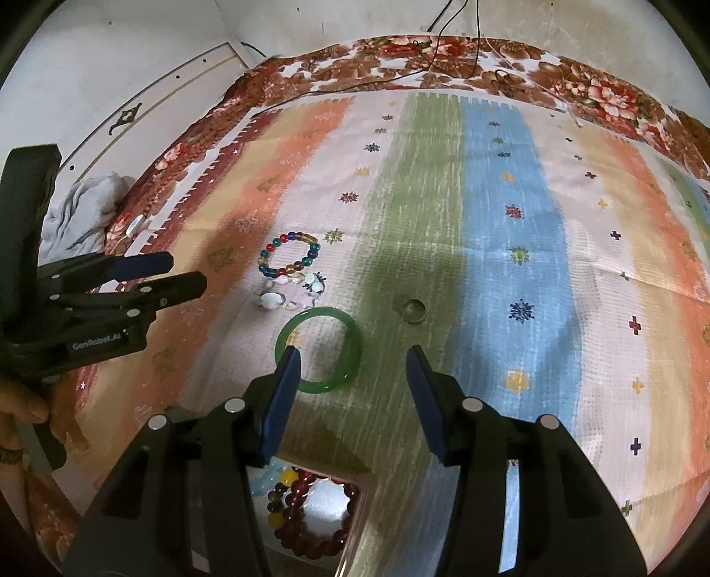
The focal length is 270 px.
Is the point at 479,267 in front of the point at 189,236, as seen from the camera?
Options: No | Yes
Yes
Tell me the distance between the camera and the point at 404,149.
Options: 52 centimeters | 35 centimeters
35 centimeters
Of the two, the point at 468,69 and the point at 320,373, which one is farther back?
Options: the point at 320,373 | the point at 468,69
the point at 468,69
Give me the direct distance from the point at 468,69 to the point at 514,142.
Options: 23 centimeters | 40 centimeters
40 centimeters
